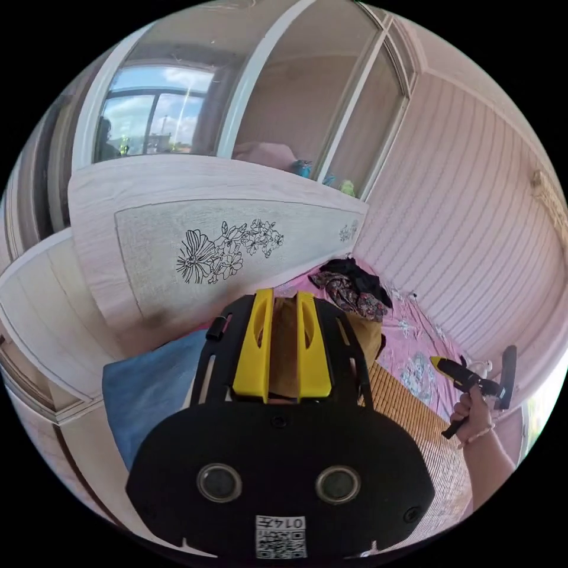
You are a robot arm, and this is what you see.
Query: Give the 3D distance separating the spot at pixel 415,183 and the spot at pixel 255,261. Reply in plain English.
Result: Measured in 3D, the distance from the spot at pixel 415,183 to the spot at pixel 255,261 is 161.5 cm.
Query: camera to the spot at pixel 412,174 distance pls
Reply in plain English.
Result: The range from the camera to the spot at pixel 412,174 is 102.0 cm.
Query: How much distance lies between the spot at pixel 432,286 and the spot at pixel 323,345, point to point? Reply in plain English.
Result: The spot at pixel 323,345 lies at a distance from the spot at pixel 432,286 of about 170.8 cm.
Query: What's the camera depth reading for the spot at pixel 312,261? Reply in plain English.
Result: Along the camera's viewing axis, the spot at pixel 312,261 is 88.3 cm out.
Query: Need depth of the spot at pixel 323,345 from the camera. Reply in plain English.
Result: The distance from the camera to the spot at pixel 323,345 is 7.9 cm.
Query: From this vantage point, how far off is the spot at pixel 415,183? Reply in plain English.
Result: The camera is separated from the spot at pixel 415,183 by 103.5 cm.
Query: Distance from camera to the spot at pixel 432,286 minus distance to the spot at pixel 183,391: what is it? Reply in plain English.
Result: The depth of the spot at pixel 432,286 exceeds that of the spot at pixel 183,391 by 85.7 cm.
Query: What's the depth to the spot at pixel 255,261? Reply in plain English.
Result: Relative to the camera, the spot at pixel 255,261 sits at a depth of 52.2 cm.
